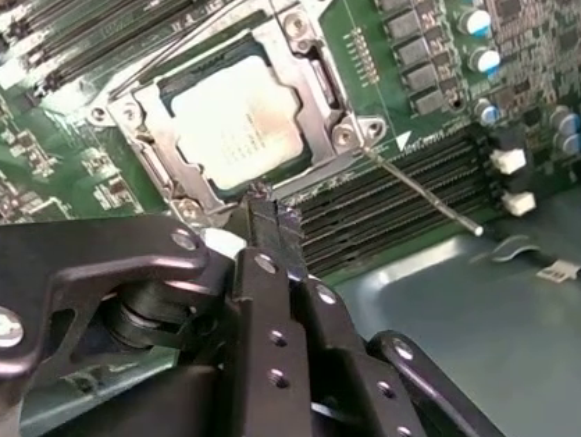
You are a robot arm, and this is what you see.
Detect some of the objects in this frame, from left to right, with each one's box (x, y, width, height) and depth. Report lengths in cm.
cylindrical capacitor: [459, 10, 33, 28]; 19.0 cm
cylindrical capacitor: [470, 49, 32, 25]; 19.7 cm
cylindrical capacitor: [474, 99, 26, 28]; 20.7 cm

